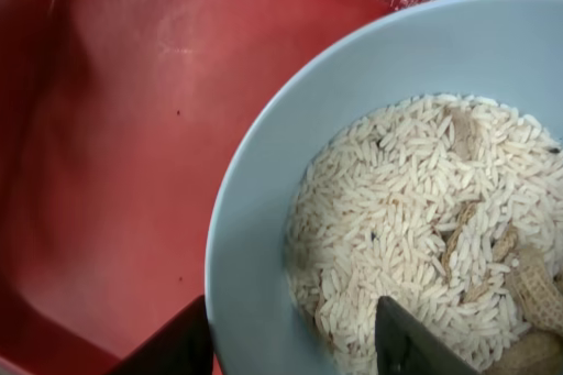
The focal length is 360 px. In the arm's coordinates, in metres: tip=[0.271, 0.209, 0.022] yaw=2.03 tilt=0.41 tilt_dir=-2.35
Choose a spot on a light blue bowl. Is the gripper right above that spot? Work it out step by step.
Light blue bowl: pixel (543, 50)
Where the gripper would land: (301, 291)
Gap right in the image ≈ 0.057 m
Gap up in the image ≈ 0.066 m
Image right, in the arm's axes = (cos(yaw), sin(yaw)) = (cos(2.03), sin(2.03)) = (-0.443, 0.896)
Image up, in the arm's axes = (-sin(yaw), cos(yaw)) = (-0.896, -0.443)
Move = gap right · image right + gap up · image up = 0.057 · (-0.443, 0.896) + 0.066 · (-0.896, -0.443) = (-0.084, 0.022) m
Goal = tip + move = (0.271, 0.209) + (-0.084, 0.022) = (0.187, 0.231) m
Length of the move = √((-0.084)² + 0.022²) = 0.087 m
Lined up (within 0.02 m)? 0.087 ≥ 0.02, so no
